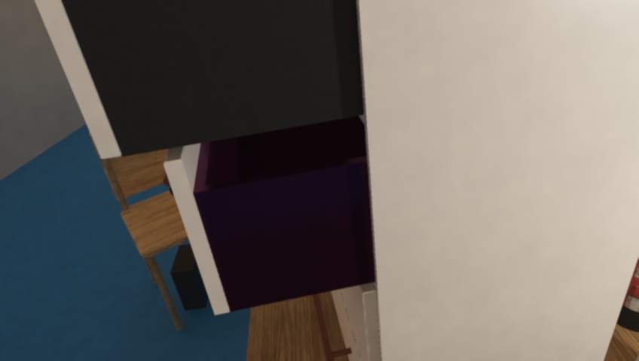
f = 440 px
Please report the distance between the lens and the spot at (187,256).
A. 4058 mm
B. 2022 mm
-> B. 2022 mm
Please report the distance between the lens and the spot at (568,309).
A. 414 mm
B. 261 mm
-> A. 414 mm
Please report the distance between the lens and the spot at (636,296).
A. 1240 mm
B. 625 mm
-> B. 625 mm
